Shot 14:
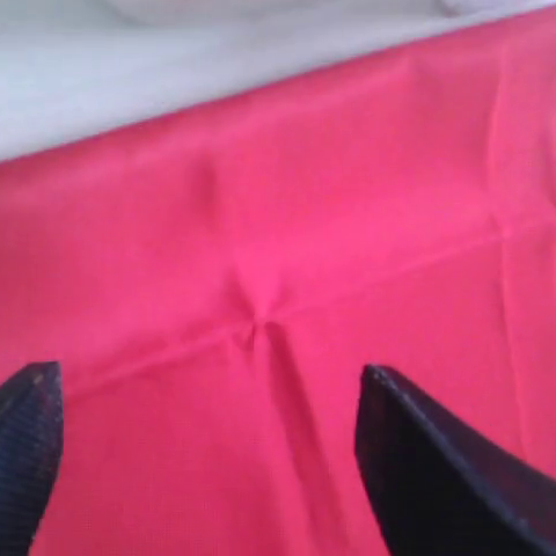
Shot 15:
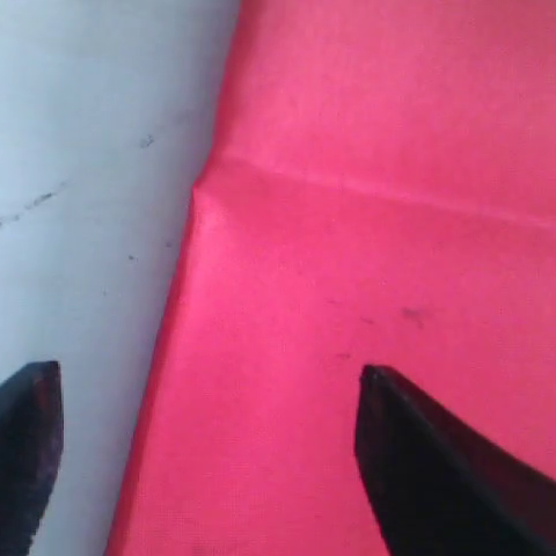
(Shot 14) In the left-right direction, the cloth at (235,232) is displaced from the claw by 1.2 cm to the right.
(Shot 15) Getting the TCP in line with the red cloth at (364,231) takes 5.0 cm to the right and 1.1 cm up.
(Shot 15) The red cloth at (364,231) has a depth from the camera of 19.2 cm.
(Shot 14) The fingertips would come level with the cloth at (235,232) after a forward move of 18.5 cm.
